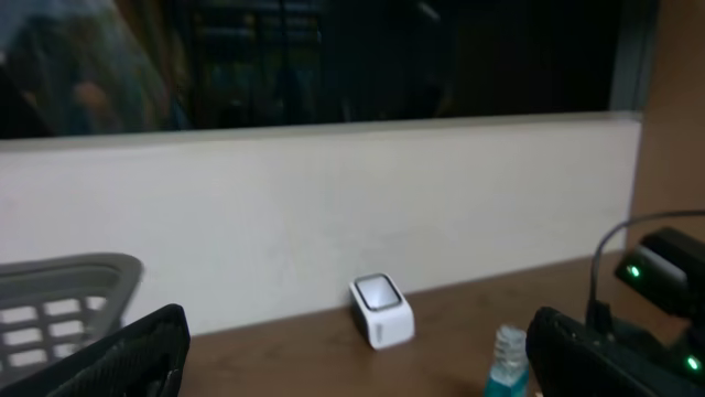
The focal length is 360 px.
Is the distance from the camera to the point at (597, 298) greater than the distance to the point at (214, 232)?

yep

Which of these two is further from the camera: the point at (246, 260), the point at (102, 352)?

Between the point at (246, 260) and the point at (102, 352), the object deeper in the scene is the point at (246, 260).

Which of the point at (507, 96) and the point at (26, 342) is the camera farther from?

Checking the point at (507, 96) against the point at (26, 342), the farther from the camera turns out to be the point at (507, 96).

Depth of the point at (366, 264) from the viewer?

The point at (366, 264) has a depth from the camera of 757 millimeters.

